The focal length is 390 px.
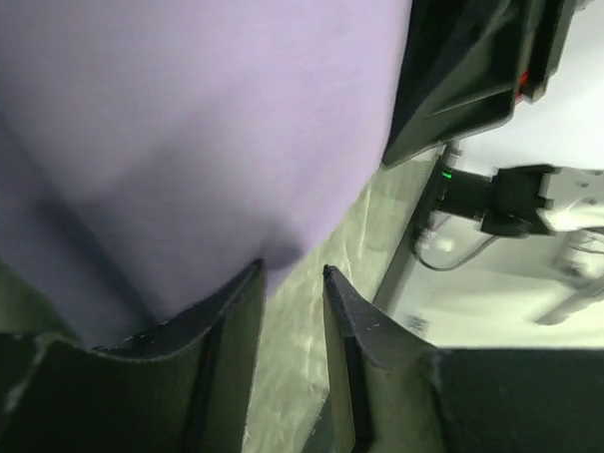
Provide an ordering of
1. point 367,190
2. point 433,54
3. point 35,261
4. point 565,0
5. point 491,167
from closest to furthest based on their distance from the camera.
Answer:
point 35,261
point 565,0
point 433,54
point 367,190
point 491,167

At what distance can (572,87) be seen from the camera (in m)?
0.642

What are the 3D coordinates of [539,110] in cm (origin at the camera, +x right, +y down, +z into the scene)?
(43.2, -21.1, 69.8)

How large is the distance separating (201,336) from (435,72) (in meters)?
0.177

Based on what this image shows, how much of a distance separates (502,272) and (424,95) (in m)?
1.046

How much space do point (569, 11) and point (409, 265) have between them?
39.6 centimetres

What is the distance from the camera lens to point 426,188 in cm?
50.2

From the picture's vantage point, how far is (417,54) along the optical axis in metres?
0.213

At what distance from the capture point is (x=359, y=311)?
0.096 metres

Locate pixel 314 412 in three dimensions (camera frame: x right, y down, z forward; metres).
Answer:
(0.011, 0.155, 0.324)

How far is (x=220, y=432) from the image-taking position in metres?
0.081

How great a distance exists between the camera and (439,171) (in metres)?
0.529

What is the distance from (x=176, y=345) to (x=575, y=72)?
773 millimetres

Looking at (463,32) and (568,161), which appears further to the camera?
(568,161)

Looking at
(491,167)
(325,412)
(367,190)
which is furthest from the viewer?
(491,167)

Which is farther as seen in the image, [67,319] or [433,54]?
[433,54]

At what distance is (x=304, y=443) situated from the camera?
327mm

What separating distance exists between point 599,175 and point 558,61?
0.301 meters

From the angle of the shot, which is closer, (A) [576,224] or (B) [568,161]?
(A) [576,224]

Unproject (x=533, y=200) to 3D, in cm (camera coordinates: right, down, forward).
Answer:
(28.0, -3.2, 46.6)

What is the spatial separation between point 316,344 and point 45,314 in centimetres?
21.1

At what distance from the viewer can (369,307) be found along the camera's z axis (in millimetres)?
100

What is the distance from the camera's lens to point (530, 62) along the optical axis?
0.206 m
